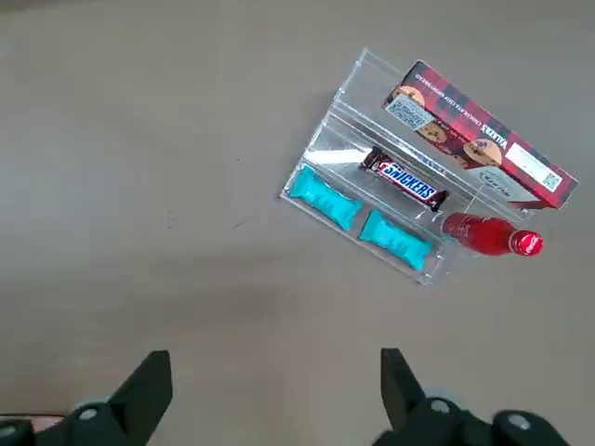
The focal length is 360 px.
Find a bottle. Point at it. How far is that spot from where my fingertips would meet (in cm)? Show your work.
Where the fingertips would meet: at (278, 350), depth ≈ 15.6 cm
Bottle: at (493, 236), depth ≈ 44.2 cm
Forward = object depth - fingertip depth = 44.2 - 15.6 = 28.6 cm
Right of the fingertips ≈ 24.9 cm
Down from the fingertips ≈ -4.0 cm
Straight-line distance = sqrt(forward^2 + right^2 + down^2) = sqrt(28.6^2 + 24.9^2 + (-4.0)^2) = 38.1 cm
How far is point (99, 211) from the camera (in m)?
0.64
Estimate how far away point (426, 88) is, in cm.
40.3
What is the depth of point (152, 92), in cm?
62.5
